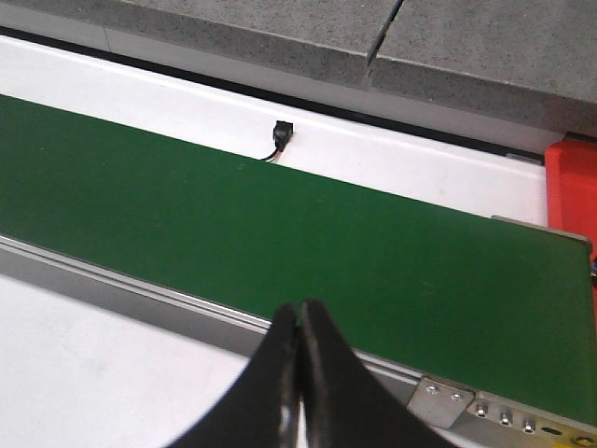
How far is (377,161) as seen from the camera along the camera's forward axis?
521 mm

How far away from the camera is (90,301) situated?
39.1 centimetres

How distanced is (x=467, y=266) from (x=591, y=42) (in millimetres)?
356

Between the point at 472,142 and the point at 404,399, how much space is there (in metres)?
0.330

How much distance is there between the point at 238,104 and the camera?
58.5 centimetres

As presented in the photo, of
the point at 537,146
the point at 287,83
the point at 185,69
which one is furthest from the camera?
the point at 185,69

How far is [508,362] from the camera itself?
0.300 meters

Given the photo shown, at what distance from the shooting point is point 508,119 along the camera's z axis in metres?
0.490

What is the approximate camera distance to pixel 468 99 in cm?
48.5

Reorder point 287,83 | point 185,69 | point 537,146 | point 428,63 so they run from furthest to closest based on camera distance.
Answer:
point 185,69, point 287,83, point 537,146, point 428,63

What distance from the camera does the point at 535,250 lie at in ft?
1.179

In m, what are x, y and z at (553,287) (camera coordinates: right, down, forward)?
(0.188, 0.054, 0.338)

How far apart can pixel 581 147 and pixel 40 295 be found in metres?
0.548

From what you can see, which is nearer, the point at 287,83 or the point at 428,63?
the point at 428,63

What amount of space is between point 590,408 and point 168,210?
323mm

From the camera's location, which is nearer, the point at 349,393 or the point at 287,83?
the point at 349,393

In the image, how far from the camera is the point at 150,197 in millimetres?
386

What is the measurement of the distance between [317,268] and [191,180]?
139 millimetres

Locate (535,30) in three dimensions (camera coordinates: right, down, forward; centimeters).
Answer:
(27.8, -21.2, 53.7)

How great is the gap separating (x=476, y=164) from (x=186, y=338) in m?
0.362

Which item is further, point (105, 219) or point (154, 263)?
point (105, 219)

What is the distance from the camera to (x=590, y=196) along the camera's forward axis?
49.0 centimetres

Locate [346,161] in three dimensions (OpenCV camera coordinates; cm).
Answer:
(5.8, -5.9, 52.1)
